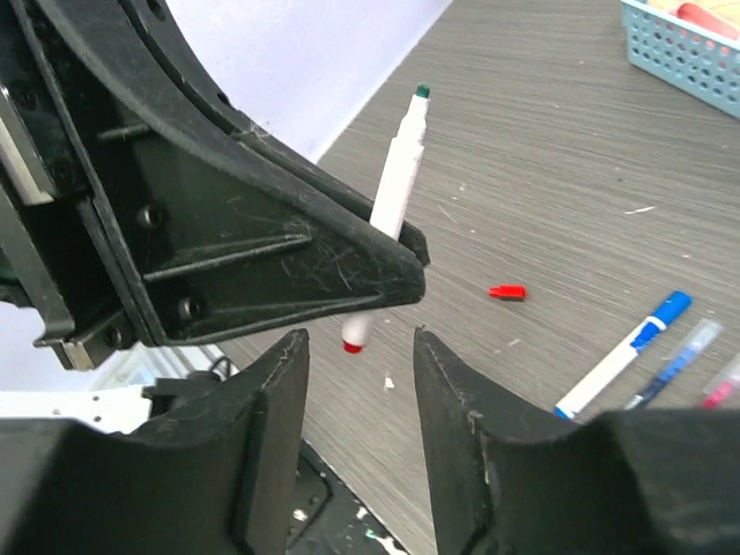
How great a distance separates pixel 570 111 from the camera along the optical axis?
0.517 m

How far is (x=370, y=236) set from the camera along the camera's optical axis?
0.125 metres

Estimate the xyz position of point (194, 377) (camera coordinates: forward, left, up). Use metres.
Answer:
(0.399, 0.149, -0.084)

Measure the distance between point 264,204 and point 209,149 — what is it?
0.020 meters

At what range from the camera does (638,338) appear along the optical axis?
14.22 inches

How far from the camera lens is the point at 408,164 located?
0.397ft

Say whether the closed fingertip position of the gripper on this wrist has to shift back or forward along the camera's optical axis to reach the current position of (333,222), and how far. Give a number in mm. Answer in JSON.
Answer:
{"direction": "back", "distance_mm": 26}

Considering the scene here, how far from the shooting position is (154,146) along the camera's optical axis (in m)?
0.120

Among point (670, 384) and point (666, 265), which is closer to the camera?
point (670, 384)

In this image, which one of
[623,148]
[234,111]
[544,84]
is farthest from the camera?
[544,84]

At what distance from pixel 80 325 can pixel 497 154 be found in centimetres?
50.1

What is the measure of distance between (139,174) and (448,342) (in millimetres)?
369

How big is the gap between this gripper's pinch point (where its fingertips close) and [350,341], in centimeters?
0.3

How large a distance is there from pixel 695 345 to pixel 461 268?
213 millimetres

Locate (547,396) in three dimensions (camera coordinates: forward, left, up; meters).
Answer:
(0.385, -0.157, -0.096)

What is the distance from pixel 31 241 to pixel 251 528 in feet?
0.290

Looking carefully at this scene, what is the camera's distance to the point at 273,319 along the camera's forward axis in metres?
0.137

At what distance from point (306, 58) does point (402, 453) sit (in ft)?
1.839

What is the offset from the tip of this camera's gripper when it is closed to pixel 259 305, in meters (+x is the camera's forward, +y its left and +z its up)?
(-0.009, 0.030, 0.011)

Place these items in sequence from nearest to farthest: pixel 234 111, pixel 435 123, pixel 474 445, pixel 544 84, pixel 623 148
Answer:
pixel 474 445 → pixel 234 111 → pixel 623 148 → pixel 544 84 → pixel 435 123

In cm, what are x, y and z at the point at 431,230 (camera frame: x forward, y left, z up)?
(52.5, -7.8, 6.0)

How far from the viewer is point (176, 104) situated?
0.381 feet

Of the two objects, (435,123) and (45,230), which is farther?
(435,123)

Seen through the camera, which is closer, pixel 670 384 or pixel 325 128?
pixel 670 384

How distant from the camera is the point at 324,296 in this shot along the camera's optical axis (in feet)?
0.444

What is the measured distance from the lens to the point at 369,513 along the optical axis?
404 mm

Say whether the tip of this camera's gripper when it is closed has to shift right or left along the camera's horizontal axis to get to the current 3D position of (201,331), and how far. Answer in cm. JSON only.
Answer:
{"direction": "left", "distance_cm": 4.7}
